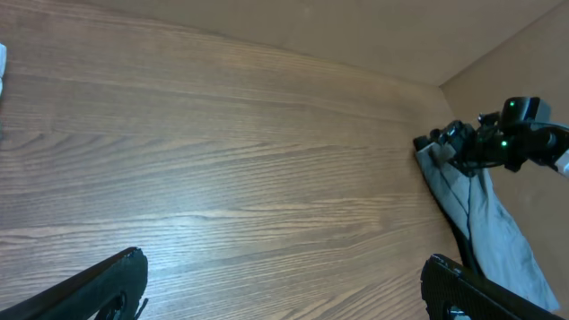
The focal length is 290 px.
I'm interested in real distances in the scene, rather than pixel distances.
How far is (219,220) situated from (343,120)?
39.2 cm

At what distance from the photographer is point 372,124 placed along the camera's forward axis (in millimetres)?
741

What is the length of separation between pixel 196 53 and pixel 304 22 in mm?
242

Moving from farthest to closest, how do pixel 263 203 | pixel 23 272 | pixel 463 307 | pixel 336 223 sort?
1. pixel 336 223
2. pixel 263 203
3. pixel 23 272
4. pixel 463 307

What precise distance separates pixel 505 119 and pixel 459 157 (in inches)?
4.59

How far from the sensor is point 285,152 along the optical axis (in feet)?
1.838

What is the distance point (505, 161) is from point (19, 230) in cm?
74.7

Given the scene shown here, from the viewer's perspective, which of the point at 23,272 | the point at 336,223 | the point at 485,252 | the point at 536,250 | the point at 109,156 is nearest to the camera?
the point at 23,272

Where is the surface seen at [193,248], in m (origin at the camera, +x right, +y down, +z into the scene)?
(-0.126, 0.123, 0.403)

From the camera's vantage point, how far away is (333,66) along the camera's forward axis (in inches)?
30.15

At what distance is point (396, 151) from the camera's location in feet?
2.428

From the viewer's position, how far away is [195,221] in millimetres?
420

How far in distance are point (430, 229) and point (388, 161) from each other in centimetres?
18.4

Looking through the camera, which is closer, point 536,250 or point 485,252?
point 485,252

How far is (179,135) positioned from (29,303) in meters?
0.428

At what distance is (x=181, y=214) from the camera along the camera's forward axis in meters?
0.415

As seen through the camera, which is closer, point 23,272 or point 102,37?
point 23,272

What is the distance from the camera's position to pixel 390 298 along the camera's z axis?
53.4 centimetres

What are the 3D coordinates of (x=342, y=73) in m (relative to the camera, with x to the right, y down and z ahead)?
(0.154, -0.229, 0.775)

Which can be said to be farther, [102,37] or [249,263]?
[102,37]

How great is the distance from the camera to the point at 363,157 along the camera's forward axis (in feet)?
2.194

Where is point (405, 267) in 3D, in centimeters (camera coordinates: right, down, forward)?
(24.4, 21.8, 58.5)

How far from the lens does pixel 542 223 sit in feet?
2.595
